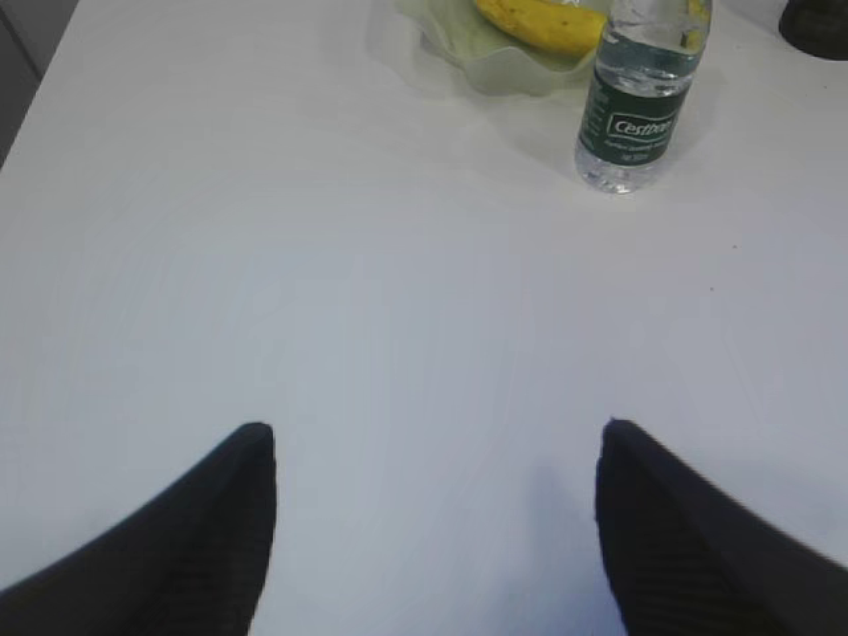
Operator: Is the bottle @ (655, 39) on the left or right of the gripper as seen in the photo?
Robot: Right.
Operator: By how much should the gripper move forward to bring its tips level with the bottle @ (655, 39)?
Robot: 29.7 cm.
Operator: Please report the up or down distance, in the wrist camera image, between the gripper's pointing line and the bottle @ (655, 39).
Robot: Up: 7.5 cm.
